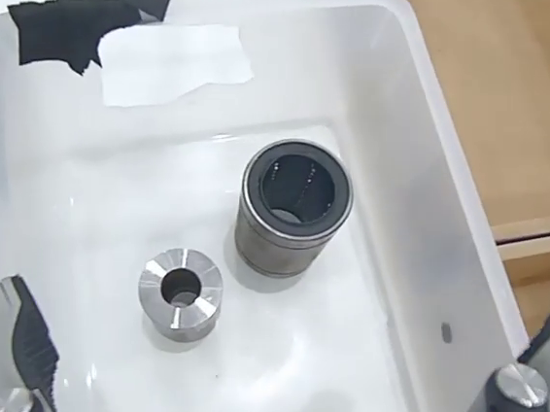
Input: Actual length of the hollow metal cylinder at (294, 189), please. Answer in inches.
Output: about 2.9 inches
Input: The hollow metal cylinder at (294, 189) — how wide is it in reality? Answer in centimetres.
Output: about 4.9 centimetres
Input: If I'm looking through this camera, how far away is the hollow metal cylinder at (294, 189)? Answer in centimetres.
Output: about 23.8 centimetres
